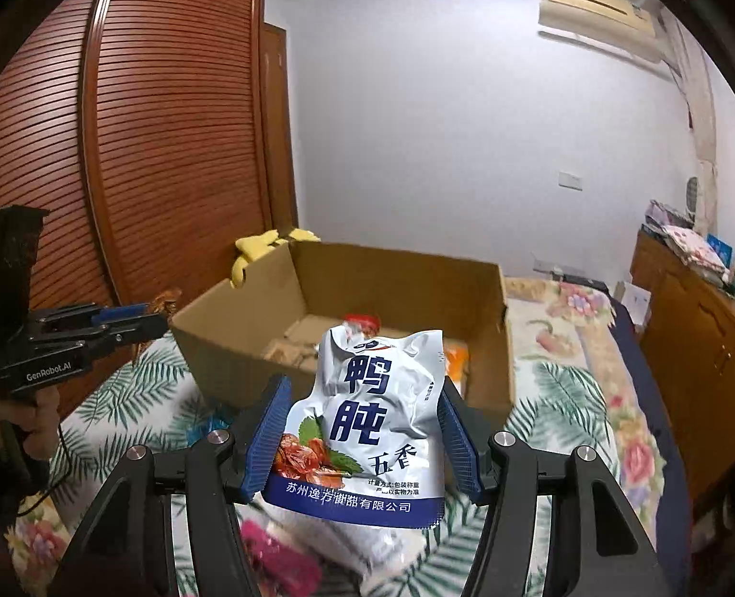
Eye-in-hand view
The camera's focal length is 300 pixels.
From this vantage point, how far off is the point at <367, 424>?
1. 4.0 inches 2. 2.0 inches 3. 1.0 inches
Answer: 1.
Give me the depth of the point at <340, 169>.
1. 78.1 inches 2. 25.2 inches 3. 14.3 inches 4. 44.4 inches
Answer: 1.
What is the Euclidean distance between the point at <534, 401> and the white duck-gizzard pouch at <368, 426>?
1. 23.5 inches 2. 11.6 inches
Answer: 2.
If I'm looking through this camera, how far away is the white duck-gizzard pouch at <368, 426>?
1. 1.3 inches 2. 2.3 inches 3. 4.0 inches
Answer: 3.
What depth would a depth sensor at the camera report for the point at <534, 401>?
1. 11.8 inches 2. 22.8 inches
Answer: 1.
